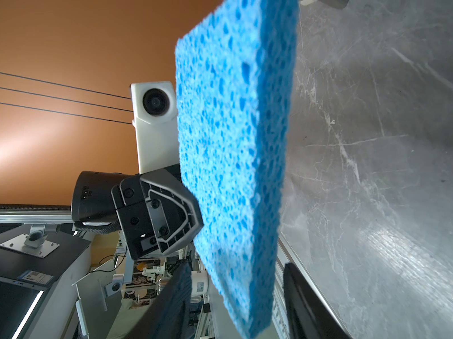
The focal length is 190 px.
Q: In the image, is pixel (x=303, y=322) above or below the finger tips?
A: below
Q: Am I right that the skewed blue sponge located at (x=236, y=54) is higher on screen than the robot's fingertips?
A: yes
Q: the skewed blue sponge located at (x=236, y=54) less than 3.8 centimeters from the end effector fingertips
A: no
